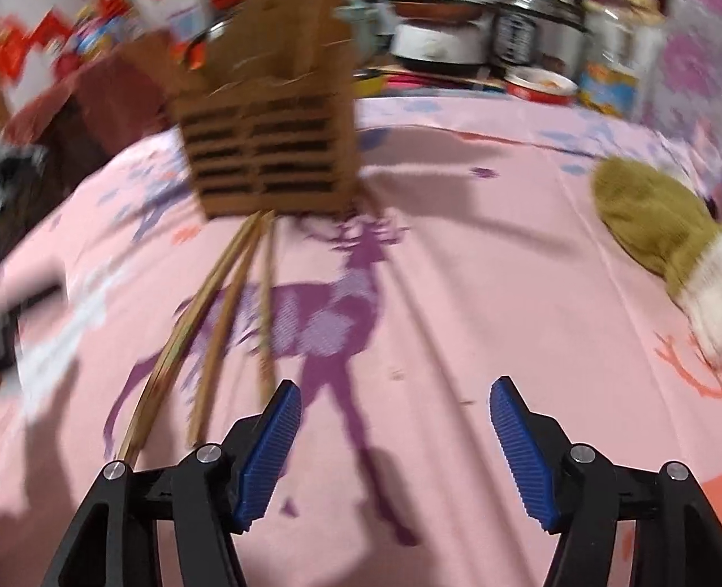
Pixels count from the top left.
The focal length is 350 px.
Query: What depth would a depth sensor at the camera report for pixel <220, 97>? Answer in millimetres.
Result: 215 mm
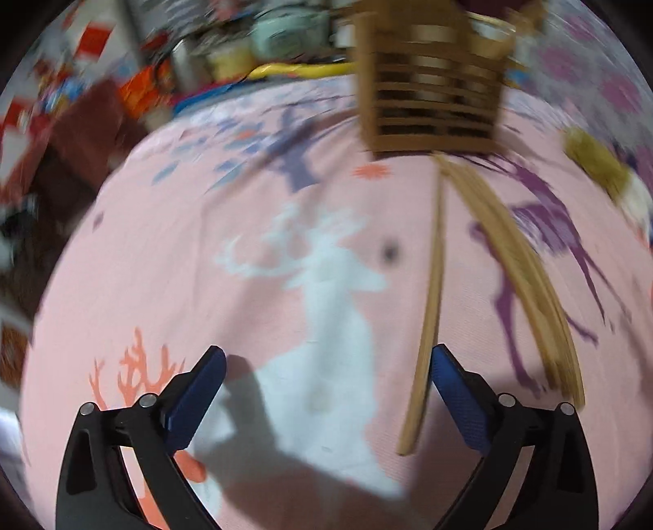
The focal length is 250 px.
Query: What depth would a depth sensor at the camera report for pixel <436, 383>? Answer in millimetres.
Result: 99 mm
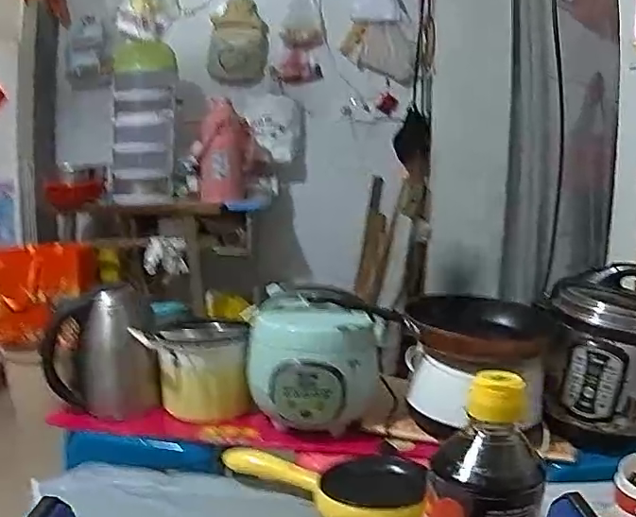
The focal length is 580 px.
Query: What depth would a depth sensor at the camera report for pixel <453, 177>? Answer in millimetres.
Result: 2207 mm
